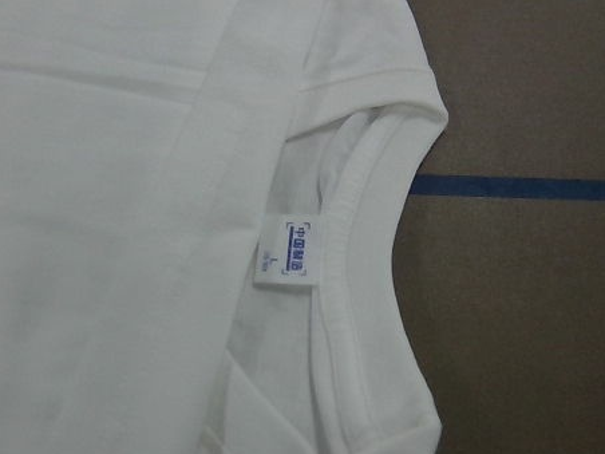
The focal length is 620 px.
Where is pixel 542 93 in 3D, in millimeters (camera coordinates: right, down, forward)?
(110, -61, 280)

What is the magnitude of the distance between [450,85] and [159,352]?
6.83 inches

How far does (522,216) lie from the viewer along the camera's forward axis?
0.812 ft

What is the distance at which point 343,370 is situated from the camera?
0.696 ft

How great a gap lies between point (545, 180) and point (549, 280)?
0.05m

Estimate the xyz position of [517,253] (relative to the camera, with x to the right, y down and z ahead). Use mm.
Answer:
(84, 10, 239)

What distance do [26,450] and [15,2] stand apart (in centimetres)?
21.8

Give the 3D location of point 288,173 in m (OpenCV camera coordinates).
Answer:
(-0.006, -0.022, 0.258)

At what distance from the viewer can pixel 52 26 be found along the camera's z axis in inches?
11.97

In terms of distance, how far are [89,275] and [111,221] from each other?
24 mm

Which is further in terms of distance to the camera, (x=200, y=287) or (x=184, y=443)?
(x=200, y=287)

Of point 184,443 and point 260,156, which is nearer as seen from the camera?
point 184,443

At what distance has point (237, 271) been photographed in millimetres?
233

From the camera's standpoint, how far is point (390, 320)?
0.22 meters

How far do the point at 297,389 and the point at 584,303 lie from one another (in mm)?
112

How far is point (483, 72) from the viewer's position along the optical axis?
287mm

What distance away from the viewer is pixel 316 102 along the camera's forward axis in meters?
0.28

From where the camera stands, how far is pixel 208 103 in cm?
27.7

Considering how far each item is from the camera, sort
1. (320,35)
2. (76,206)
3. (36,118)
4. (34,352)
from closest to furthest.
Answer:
(34,352) → (76,206) → (36,118) → (320,35)

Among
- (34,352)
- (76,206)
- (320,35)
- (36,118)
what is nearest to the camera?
(34,352)

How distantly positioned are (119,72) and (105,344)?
0.13 meters

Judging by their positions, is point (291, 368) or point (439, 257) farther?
point (439, 257)

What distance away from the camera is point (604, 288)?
23.1 centimetres
